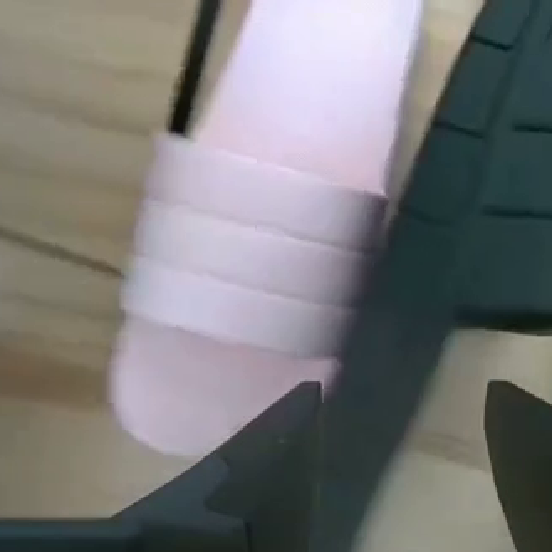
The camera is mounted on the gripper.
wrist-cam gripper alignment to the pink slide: Left 5 cm; up 2 cm
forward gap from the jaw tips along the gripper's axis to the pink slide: 11 cm
